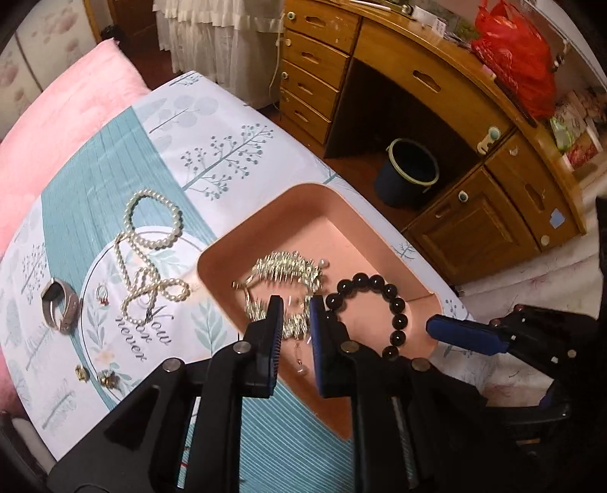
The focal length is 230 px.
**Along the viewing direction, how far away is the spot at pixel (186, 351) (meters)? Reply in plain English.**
From the viewpoint of this photo, the spot at pixel (186, 351) is 0.176 meters away.

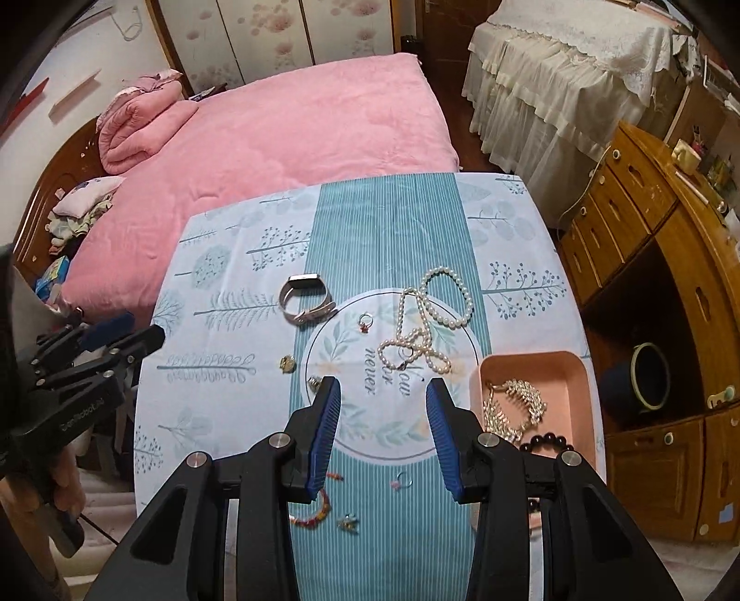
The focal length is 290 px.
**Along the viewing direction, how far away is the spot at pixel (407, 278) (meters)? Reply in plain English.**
From the viewpoint of this photo, the spot at pixel (407, 278) is 0.358 meters away.

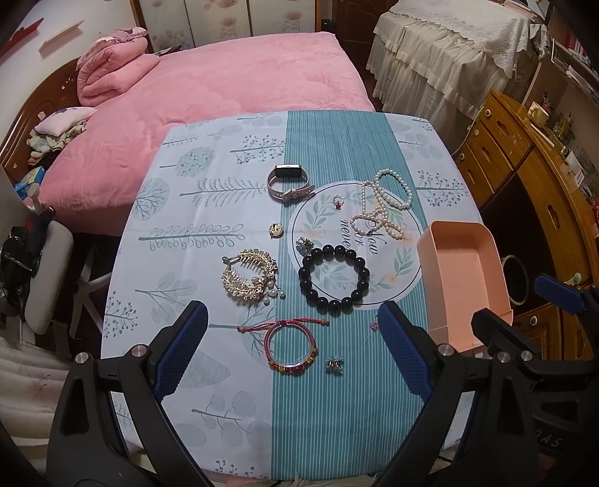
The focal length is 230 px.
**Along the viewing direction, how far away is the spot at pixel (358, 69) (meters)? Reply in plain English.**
From the viewpoint of this photo, the spot at pixel (358, 69) is 2.018 meters away.

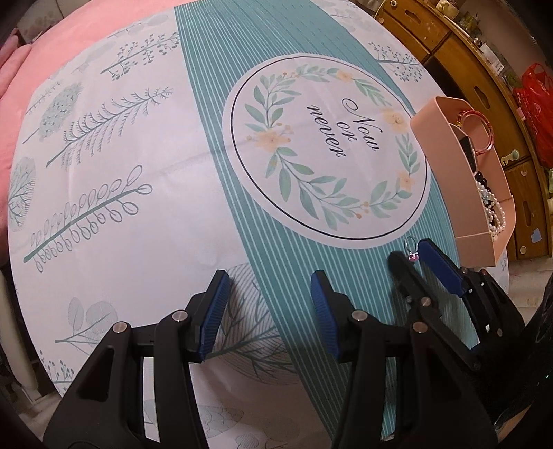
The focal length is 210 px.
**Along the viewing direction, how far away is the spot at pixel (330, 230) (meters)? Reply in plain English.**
From the viewpoint of this photo, the spot at pixel (330, 230) is 0.146 meters away.

